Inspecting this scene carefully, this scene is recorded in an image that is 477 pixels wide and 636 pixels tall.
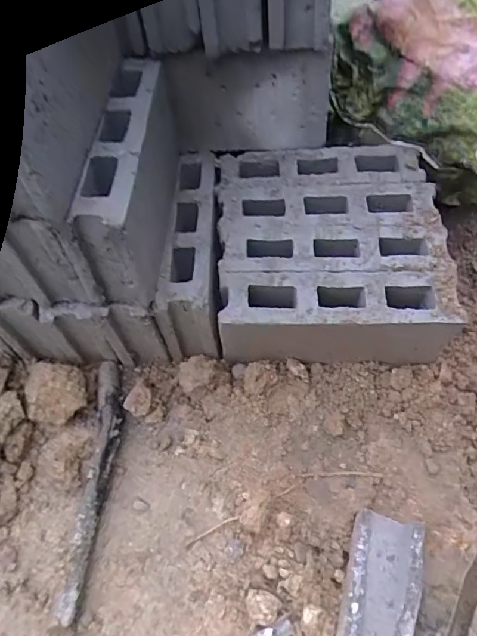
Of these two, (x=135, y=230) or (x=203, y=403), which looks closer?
(x=135, y=230)

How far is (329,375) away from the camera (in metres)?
0.93

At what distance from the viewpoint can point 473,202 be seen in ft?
3.33

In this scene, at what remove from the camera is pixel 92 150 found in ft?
2.31

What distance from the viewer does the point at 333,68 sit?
922mm

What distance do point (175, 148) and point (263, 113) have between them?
18.4 centimetres

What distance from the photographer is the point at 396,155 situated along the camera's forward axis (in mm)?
938

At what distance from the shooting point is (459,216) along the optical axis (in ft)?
3.52

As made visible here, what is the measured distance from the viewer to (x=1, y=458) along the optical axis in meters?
0.88

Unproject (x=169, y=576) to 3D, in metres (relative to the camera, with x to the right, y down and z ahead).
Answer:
(-0.110, 0.412, 0.760)

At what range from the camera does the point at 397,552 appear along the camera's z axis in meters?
0.75

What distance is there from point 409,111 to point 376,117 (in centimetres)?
7.5

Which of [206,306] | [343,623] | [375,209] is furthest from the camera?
[375,209]

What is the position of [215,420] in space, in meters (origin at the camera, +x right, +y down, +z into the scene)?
(-0.043, 0.191, 0.891)

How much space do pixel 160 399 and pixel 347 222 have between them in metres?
0.49

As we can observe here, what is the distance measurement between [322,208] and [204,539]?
62.5cm

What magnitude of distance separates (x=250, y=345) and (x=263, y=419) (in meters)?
0.14

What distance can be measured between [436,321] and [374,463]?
0.29 metres

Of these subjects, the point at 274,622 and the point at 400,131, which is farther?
the point at 400,131

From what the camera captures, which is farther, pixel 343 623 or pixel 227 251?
pixel 227 251

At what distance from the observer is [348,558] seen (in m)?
0.74

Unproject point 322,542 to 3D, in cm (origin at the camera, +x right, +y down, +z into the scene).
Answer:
(13.5, 35.8, 76.3)

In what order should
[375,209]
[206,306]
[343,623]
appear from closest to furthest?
1. [343,623]
2. [206,306]
3. [375,209]
